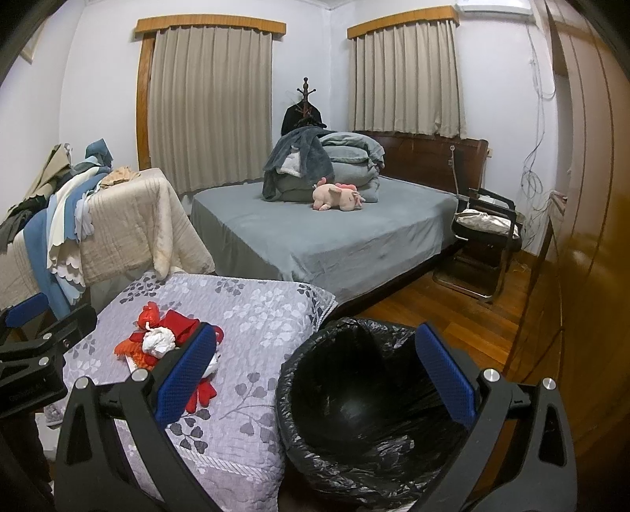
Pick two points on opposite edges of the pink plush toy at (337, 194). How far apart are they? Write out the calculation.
Real size ≈ 27.4 cm
Endpoints: (312, 194), (359, 194)
Size in the image = 359 − 312 = 47 px
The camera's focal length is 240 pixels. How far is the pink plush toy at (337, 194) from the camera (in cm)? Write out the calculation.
Distance = focal length × real size ÷ size in the image = 240 × 27.4 ÷ 47 = 139.9 cm
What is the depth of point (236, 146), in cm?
243.6
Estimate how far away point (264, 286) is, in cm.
61.2
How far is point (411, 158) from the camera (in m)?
2.27
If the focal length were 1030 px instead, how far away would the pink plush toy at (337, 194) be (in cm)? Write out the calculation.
Distance = focal length × real size ÷ size in the image = 1030 × 27.4 ÷ 47 = 600.5 cm
